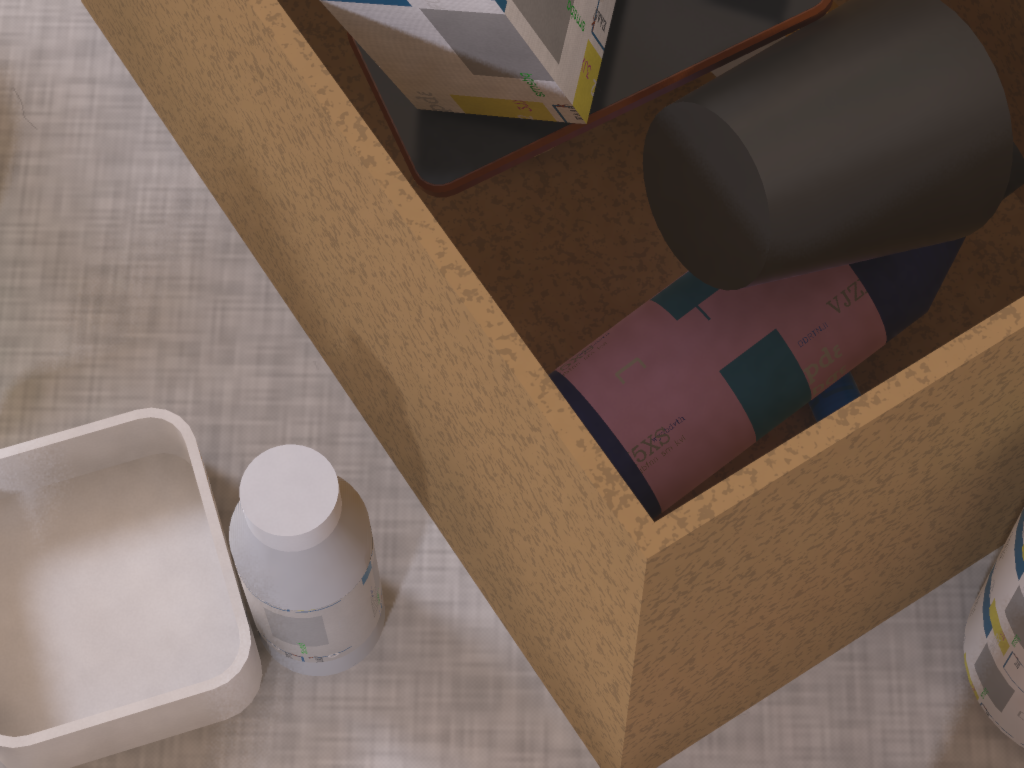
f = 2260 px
From the look of it, pixel [789, 685] is 0.772 metres from the camera.
The range offset of pixel [381, 135] beyond the bottle located at [307, 562] is 0.169 metres.
Seen from the camera, the cup located at [833, 147] lies at a depth of 0.663 metres.
Pixel [160, 30] sits 0.773 metres from the camera.
Pixel [387, 36] lies at roughly 0.655 metres from the camera.
The direct distance between the cup located at [833, 147] and the bottle located at [307, 562] works out to 0.203 metres.
